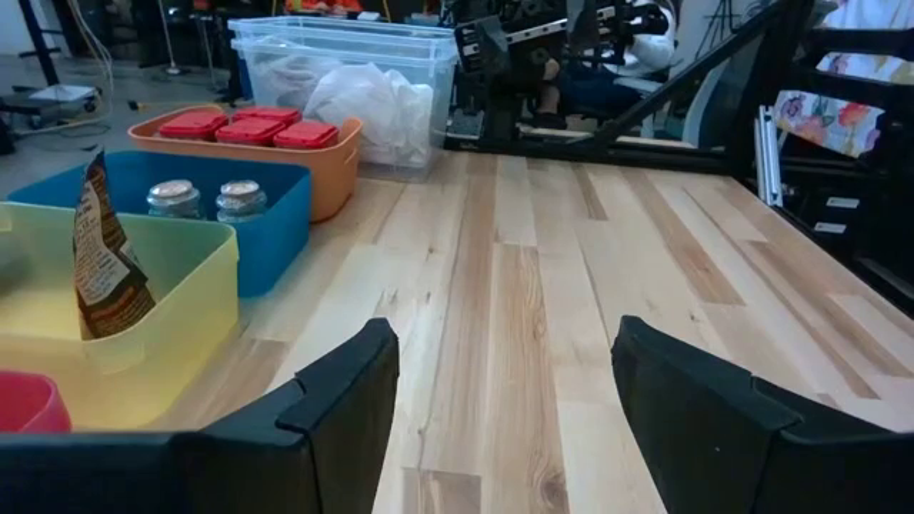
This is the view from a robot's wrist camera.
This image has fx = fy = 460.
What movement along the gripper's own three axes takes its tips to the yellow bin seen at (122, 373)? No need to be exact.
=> Left by 18 cm / down by 8 cm / forward by 10 cm.
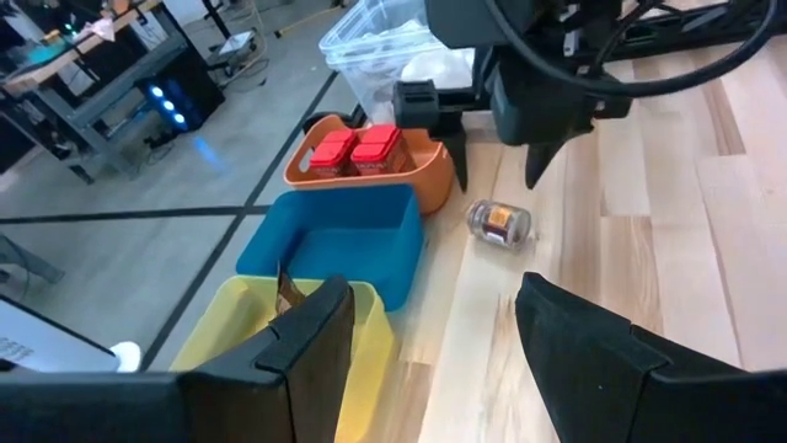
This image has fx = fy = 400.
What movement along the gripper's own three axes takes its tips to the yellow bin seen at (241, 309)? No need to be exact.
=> Left by 19 cm / down by 19 cm / forward by 29 cm.
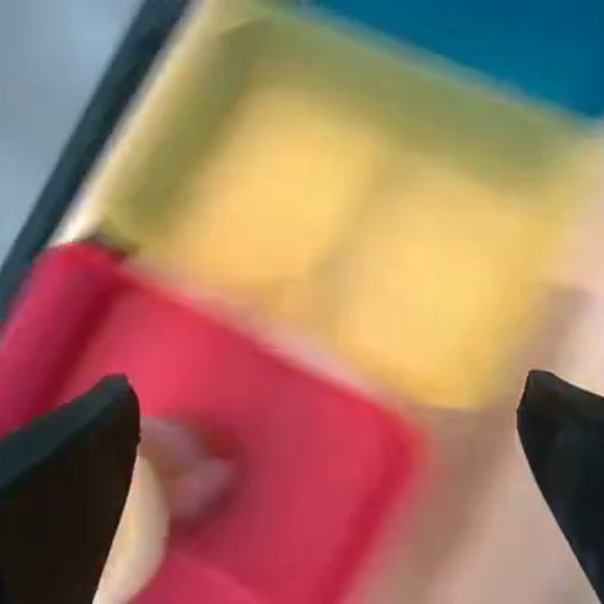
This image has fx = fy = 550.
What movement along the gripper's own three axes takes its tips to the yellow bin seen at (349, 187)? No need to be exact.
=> Right by 3 cm / up by 1 cm / forward by 21 cm.
